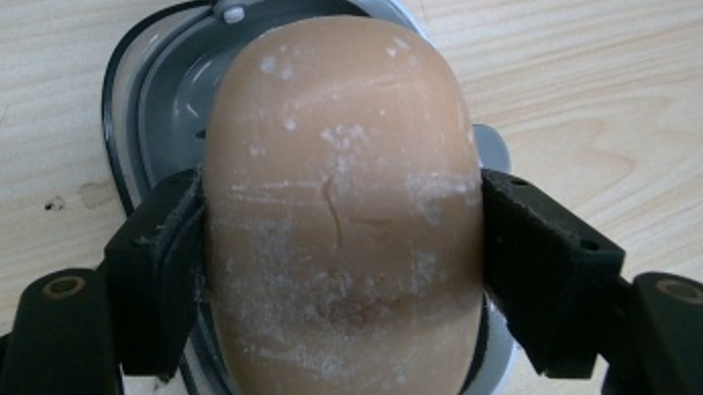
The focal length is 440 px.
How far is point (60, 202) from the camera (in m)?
0.147
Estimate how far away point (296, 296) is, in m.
0.080
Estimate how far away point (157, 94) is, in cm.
13.7
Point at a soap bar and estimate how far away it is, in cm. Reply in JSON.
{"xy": [341, 182], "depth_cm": 7.8}
